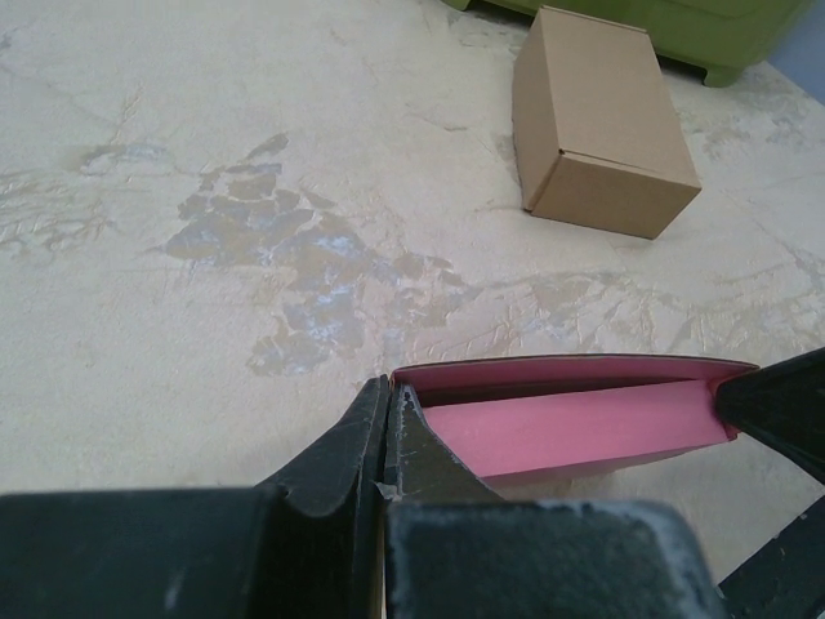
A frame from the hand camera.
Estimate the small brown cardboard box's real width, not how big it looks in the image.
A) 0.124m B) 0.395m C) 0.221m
A) 0.124m
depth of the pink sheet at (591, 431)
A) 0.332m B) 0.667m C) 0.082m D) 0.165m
D) 0.165m
